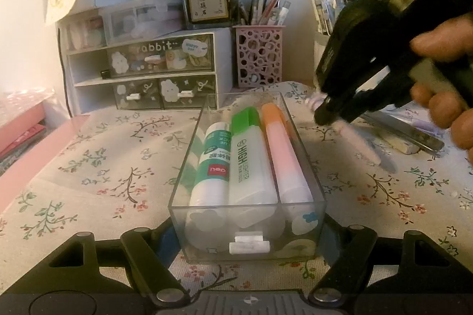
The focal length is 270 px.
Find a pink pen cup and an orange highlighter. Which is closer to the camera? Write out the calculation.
Pink pen cup: at (258, 54), depth ≈ 36.9 cm
Orange highlighter: at (285, 157), depth ≈ 14.4 cm
Compare the depths: 14.4 < 36.9
Answer: orange highlighter
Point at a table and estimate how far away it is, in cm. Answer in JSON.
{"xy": [84, 196], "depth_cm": 17.8}
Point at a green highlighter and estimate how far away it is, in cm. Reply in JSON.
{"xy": [249, 164], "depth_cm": 14.0}
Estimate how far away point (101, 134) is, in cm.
26.7
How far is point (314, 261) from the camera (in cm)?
13.3
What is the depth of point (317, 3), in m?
0.30
